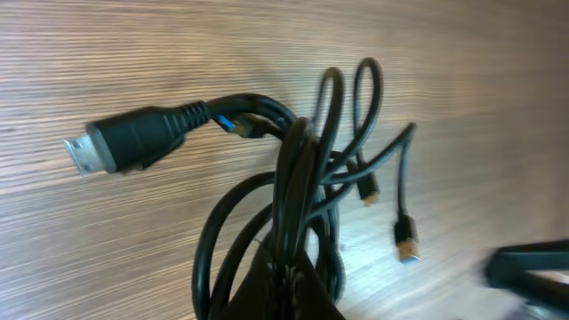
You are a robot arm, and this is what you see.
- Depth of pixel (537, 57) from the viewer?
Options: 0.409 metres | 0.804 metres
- 0.409 metres
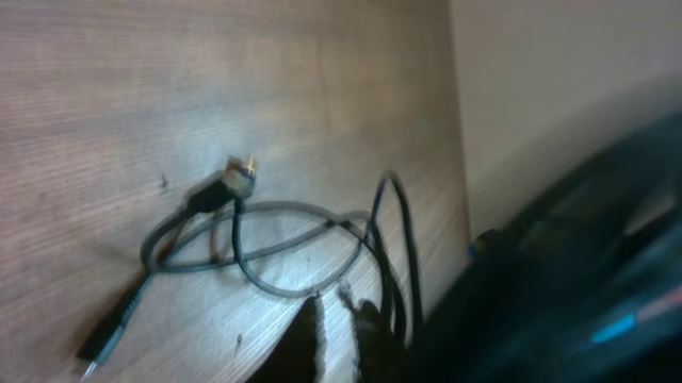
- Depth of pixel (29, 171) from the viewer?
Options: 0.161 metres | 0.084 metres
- 0.161 metres
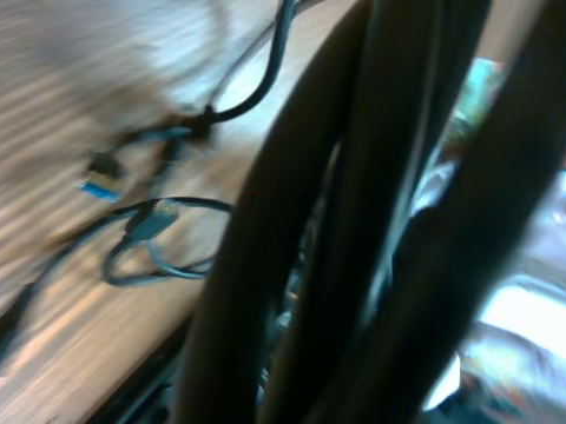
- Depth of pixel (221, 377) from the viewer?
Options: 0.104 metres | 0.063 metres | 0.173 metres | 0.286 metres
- 0.063 metres
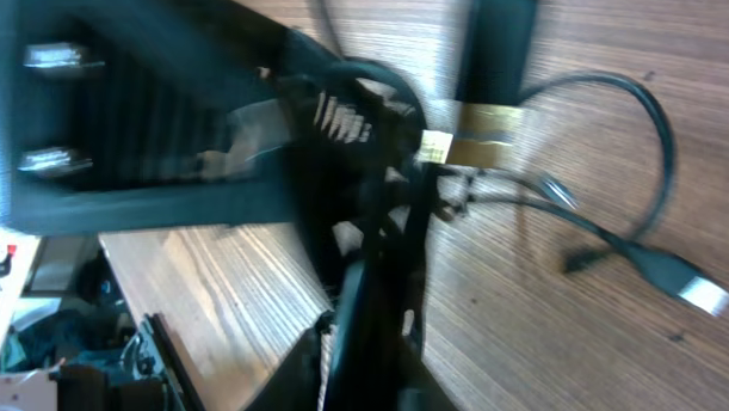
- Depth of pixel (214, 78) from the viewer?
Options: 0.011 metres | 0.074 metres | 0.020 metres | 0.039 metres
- 0.074 metres
